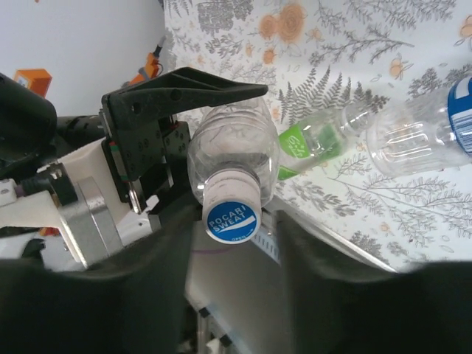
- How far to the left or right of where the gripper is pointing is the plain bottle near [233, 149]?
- Left: 0.1 centimeters.
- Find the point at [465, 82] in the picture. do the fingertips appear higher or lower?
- Lower.
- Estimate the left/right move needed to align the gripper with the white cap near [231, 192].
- Left: 0.1 centimeters.
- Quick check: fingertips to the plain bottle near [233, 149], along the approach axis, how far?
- 4.2 centimeters.
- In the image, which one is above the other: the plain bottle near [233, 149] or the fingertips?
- The plain bottle near [233, 149].
